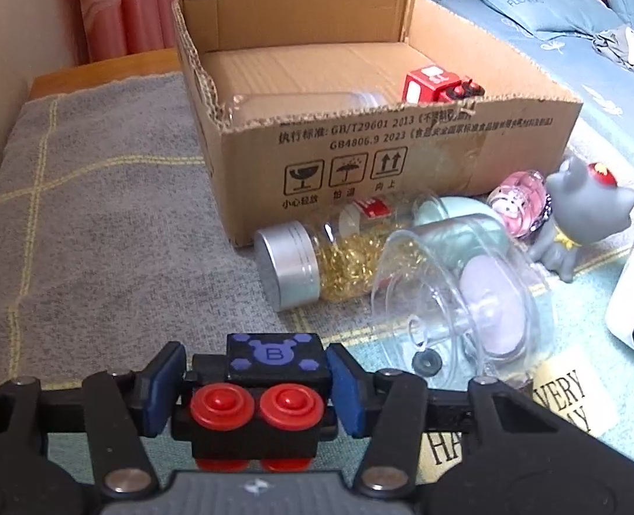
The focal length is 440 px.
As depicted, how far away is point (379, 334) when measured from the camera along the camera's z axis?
202 mm

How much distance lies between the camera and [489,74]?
0.332 meters

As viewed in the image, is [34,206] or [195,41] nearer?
[34,206]

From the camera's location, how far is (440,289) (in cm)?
14.7

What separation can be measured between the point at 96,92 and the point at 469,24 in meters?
0.340

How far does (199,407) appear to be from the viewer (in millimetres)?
107

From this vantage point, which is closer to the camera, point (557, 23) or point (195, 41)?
point (195, 41)

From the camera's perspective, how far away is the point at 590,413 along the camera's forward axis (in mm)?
186

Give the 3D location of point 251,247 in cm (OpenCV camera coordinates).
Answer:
(-3.5, -0.5, 23.4)

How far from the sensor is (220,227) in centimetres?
24.0

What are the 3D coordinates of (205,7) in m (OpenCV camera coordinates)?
(-0.094, -0.226, 0.338)

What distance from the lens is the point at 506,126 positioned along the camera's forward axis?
0.237m

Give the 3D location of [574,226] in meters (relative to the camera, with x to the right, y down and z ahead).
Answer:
(0.152, -0.017, 0.223)

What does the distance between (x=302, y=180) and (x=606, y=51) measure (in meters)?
1.233

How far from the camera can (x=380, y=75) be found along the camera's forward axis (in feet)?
1.195

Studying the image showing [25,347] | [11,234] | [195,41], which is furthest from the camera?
[195,41]

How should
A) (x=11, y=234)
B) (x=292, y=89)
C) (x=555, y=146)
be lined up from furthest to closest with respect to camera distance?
(x=292, y=89) > (x=555, y=146) > (x=11, y=234)

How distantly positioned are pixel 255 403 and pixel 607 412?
0.195 meters

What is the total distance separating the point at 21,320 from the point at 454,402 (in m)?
0.205

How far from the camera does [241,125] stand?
0.580 feet

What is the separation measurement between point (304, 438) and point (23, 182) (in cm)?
26.7

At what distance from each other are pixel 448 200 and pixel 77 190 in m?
0.231

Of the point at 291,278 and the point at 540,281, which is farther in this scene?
the point at 291,278
